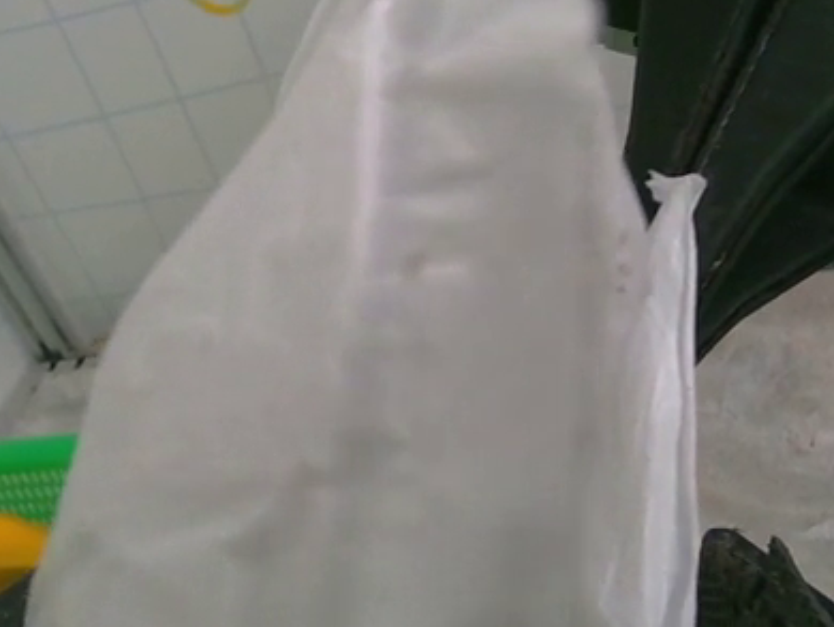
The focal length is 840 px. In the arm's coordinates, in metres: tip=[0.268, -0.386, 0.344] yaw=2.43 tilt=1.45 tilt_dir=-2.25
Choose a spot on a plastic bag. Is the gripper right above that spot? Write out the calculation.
Plastic bag: at (373, 553)
Spot straight below the gripper: (402, 579)
Offset right in the picture ≈ -0.003 m
Offset up in the picture ≈ 0.003 m
Picture right, in the arm's axes = (cos(yaw), sin(yaw)) = (cos(2.43), sin(2.43)) = (-0.757, 0.653)
Picture up, in the arm's axes = (-sin(yaw), cos(yaw)) = (-0.653, -0.757)
Move = offset right × picture right + offset up × picture up = -0.003 × (-0.757, 0.653) + 0.003 × (-0.653, -0.757) = (0.000, -0.004) m
New position = tip + move = (0.268, -0.386) + (0.000, -0.004) = (0.268, -0.390) m
Distance to move = √(0.000² + (-0.004)²) = 0.004 m
Lined up (within 0.02 m)? 0.004 < 0.02, so yes
